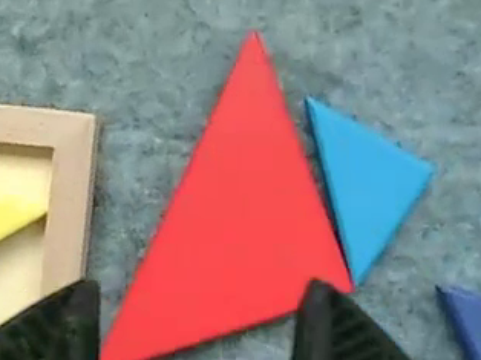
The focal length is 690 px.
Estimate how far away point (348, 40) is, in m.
0.170
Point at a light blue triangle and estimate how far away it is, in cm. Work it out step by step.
Location: (376, 181)
Edge pixels: (329, 192), (433, 166)
Size in pixels = √((433 − 329)² + (192 − 166)²) = 107 px
Real size ≈ 2.4 cm
Depth = focal length × real size / size in pixels = 690 × 2.4 / 107 = 15.5 cm
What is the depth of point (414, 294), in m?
0.171
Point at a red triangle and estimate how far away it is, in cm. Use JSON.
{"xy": [239, 245], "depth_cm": 16.7}
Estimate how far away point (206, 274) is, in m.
0.168
